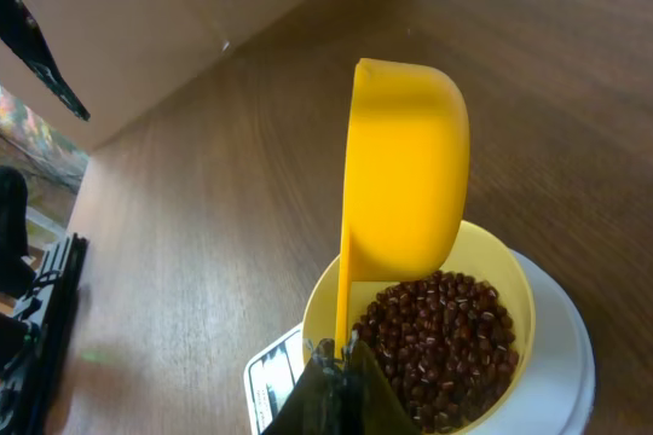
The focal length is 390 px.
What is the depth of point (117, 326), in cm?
43.9
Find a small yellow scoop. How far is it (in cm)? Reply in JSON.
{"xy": [409, 131], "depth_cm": 9.6}
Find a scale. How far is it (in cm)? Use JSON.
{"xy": [547, 409], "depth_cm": 18.5}
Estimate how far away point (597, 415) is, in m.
0.205
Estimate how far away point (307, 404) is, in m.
0.063
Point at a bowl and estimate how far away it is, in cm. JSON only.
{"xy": [481, 259], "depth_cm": 21.7}
